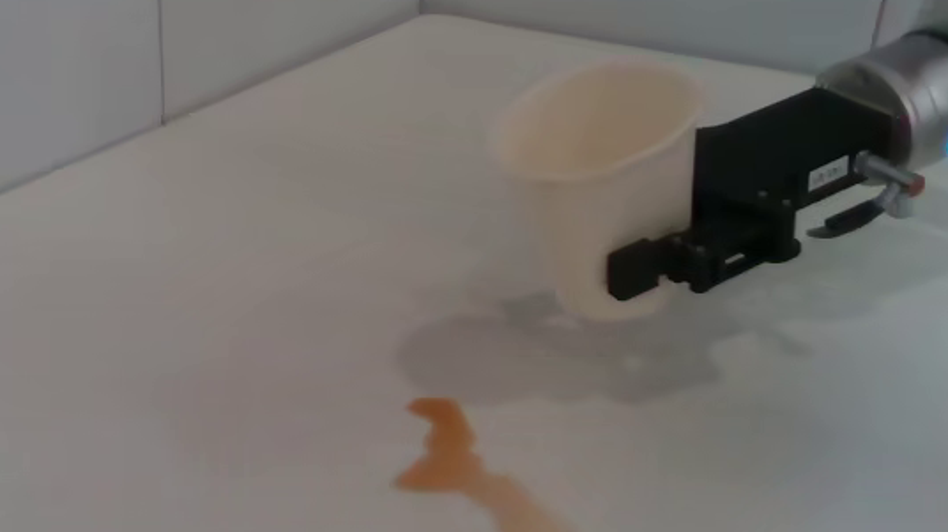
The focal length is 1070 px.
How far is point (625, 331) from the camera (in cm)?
48.7
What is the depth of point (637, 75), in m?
0.423
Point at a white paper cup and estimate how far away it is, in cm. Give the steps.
Pixel: (593, 145)
Edges: (578, 316), (602, 66)
Size in pixels = √((602 - 578)² + (316 - 66)²) = 251 px
Actual size ≈ 9.9 cm
Distance = focal length × actual size / size in pixels = 1070 × 9.9 / 251 = 42.2 cm
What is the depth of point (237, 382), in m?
0.434
